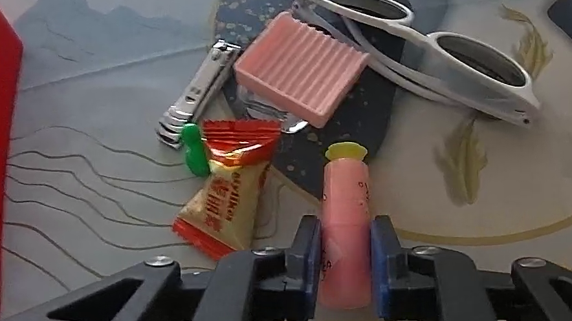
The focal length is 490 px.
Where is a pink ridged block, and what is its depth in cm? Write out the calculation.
Pixel: (297, 68)
Endpoints: (252, 42), (346, 94)
Apparent size = √((346 − 252)² + (94 − 42)²) = 107 px
Real size ≈ 4.5 cm
Depth = focal length × real size / apparent size = 490 × 4.5 / 107 = 20.6 cm
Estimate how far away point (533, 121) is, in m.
0.191
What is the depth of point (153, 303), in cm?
8.1
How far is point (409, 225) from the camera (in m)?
0.181
